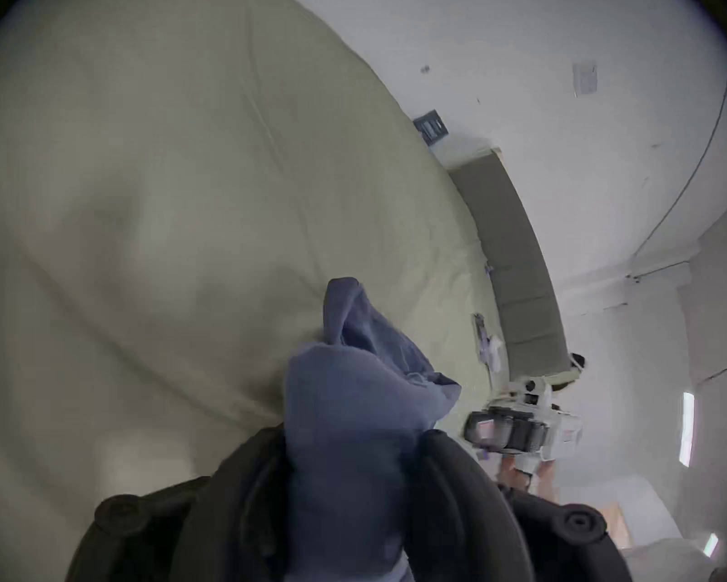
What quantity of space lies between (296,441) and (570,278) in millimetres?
2601

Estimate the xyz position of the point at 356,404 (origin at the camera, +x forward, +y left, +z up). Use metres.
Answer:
(0.087, 0.002, -0.041)

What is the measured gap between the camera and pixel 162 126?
10.4 centimetres

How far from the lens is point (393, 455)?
0.079 meters

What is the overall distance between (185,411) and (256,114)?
223 millimetres

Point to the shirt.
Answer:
(362, 379)

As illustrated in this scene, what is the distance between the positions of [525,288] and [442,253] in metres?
0.662

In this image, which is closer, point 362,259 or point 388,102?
point 362,259

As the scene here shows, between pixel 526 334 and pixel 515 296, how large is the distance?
170 millimetres

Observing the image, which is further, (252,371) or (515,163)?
(515,163)

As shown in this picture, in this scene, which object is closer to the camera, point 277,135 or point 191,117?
point 191,117

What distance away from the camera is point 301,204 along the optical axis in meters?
0.199

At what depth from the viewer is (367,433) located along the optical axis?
0.269ft

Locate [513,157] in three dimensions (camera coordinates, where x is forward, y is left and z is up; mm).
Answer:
(1283, -915, 834)

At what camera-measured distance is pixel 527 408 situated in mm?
264

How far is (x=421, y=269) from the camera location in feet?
1.342

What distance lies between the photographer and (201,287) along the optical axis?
11.6cm

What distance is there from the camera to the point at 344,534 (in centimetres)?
6.0
